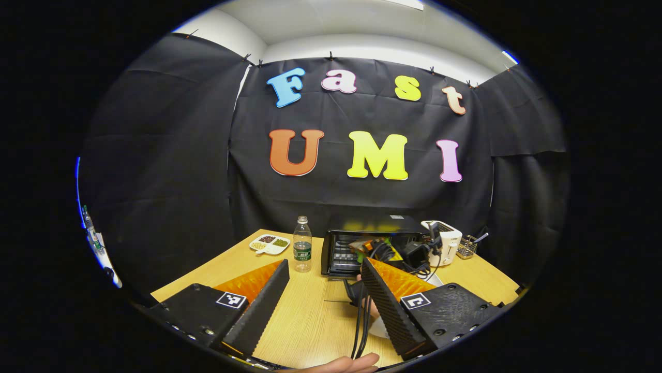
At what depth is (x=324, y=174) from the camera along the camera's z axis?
840 mm

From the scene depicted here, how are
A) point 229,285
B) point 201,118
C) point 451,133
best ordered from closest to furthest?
point 229,285, point 201,118, point 451,133

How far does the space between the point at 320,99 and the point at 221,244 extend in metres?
1.084

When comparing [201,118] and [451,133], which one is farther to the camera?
[451,133]

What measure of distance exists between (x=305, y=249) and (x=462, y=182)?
96.5 centimetres

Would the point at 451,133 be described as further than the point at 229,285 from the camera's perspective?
Yes

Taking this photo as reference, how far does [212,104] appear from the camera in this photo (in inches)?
22.73

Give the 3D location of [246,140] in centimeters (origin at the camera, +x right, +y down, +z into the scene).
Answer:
(-46.2, -31.6, 80.7)

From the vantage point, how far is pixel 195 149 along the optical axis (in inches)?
22.10

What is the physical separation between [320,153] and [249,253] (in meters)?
0.626

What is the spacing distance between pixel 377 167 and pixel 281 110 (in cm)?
64.3

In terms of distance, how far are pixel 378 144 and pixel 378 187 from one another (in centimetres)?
26.0

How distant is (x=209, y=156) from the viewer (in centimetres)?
64.5

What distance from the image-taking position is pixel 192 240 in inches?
22.13

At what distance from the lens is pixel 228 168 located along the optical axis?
0.794 m

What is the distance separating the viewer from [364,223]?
48.3cm

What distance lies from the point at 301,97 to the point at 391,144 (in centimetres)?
59.0

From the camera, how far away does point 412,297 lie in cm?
6.4

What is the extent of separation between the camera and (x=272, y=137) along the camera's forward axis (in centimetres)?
82.0

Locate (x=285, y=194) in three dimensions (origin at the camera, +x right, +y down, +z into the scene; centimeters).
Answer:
(-22.7, 2.2, 84.8)

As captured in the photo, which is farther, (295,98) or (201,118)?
(295,98)

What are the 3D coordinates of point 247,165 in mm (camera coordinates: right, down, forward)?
(-446, -155, 825)

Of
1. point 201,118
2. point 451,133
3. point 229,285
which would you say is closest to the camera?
point 229,285
